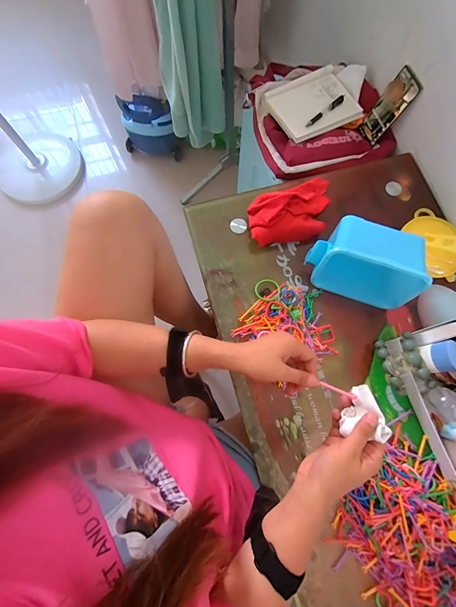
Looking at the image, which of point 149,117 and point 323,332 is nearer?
point 323,332

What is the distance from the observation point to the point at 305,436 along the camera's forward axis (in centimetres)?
50.9

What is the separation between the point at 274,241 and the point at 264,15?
3.143ft

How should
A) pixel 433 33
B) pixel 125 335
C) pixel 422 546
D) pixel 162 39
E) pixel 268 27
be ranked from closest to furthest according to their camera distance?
pixel 125 335, pixel 422 546, pixel 433 33, pixel 162 39, pixel 268 27

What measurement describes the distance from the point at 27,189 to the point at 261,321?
1481mm

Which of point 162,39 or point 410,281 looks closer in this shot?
point 410,281

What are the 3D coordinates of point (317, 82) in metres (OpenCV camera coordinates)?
(0.219, -0.541, 0.723)

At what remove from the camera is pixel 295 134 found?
68.3 centimetres

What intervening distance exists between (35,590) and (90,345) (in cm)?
23.6

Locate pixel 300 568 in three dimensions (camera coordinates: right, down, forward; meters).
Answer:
(0.079, 0.289, 0.321)

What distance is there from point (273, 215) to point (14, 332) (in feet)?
1.448

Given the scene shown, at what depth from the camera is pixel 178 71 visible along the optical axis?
2.674 ft

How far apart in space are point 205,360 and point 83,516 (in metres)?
0.200

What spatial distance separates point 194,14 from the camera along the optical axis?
70.9 cm

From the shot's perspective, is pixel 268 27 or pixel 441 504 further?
pixel 268 27

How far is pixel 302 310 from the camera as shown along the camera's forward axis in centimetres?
56.1

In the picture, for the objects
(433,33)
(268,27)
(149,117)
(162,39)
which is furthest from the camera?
(149,117)

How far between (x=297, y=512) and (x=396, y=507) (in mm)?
231

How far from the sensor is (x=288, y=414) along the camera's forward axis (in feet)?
1.708

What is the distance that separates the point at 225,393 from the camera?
1.213 meters

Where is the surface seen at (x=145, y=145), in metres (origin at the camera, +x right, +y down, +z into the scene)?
(-0.390, -0.750, 1.401)

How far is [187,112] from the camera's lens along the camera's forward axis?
0.930 metres

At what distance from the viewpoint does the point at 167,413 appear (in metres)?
0.410
